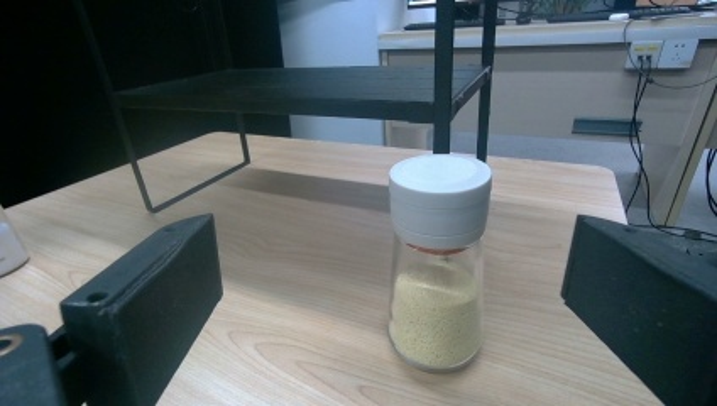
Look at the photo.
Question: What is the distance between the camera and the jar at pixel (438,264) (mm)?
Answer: 230mm

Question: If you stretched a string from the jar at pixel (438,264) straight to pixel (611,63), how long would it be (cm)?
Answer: 177.8cm

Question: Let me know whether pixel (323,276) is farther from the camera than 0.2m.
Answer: yes

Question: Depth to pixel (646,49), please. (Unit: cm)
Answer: 149.0cm

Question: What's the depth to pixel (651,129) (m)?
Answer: 1.608m

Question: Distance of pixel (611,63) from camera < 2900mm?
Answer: yes

